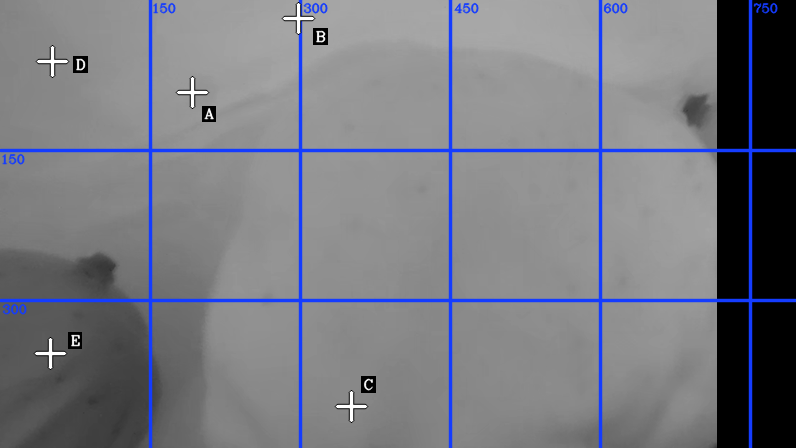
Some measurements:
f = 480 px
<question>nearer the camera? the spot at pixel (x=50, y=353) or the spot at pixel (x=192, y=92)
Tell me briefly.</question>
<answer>Should be the spot at pixel (x=50, y=353).</answer>
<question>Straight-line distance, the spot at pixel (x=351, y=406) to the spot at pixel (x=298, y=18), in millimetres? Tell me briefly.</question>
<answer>Close to 139 mm.</answer>
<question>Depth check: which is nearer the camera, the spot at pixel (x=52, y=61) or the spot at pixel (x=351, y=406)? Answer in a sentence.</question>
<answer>It's the spot at pixel (x=351, y=406).</answer>
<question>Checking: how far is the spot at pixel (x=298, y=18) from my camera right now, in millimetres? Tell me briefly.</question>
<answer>Approximately 169 mm.</answer>
